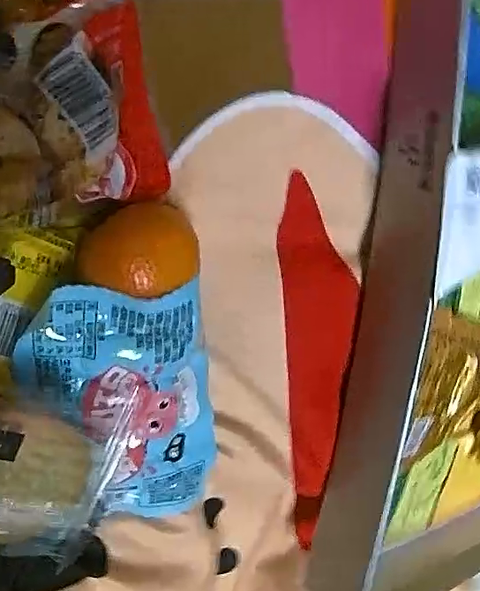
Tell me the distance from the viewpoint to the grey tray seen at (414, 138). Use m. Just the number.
0.192
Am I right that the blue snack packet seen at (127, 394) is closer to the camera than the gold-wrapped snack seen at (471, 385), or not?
yes
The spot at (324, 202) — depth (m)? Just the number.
0.209
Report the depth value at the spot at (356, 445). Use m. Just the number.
0.226
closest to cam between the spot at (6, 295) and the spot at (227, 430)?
spot at (6, 295)
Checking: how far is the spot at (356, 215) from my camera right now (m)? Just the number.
0.216
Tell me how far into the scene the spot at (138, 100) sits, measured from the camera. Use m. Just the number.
0.172
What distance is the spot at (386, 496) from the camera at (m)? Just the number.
0.210
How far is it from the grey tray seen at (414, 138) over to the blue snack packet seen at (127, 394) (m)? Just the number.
0.114
